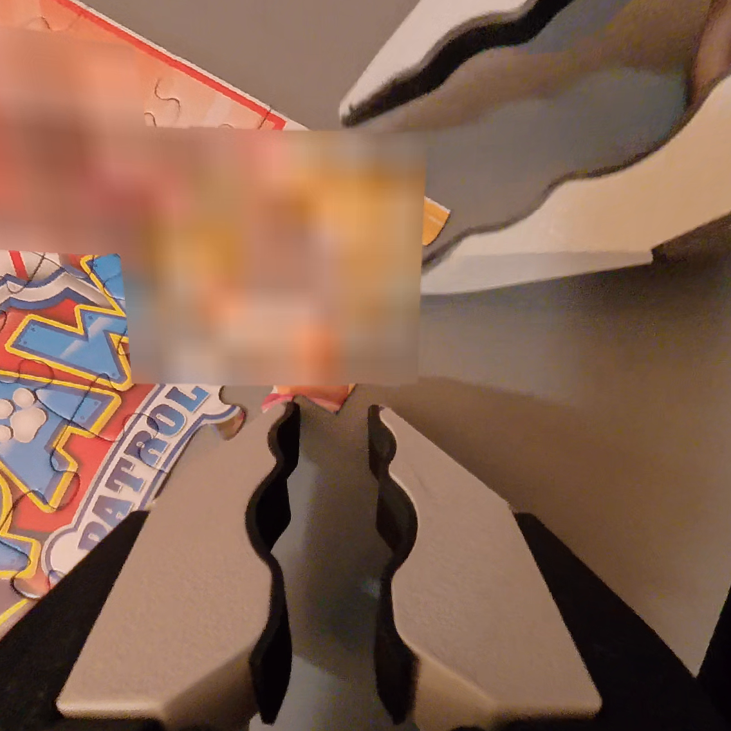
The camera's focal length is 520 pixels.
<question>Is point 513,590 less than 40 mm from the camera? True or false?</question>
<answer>False.</answer>
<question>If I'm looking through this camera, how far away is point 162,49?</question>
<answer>~187 mm.</answer>
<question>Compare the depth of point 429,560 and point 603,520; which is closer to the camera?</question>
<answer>Point 429,560.</answer>
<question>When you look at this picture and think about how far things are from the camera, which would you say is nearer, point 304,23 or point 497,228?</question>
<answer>Point 497,228.</answer>
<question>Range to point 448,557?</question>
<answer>~82 mm.</answer>
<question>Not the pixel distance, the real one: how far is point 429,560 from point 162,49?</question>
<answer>~184 mm.</answer>
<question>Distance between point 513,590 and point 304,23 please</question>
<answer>~193 mm.</answer>
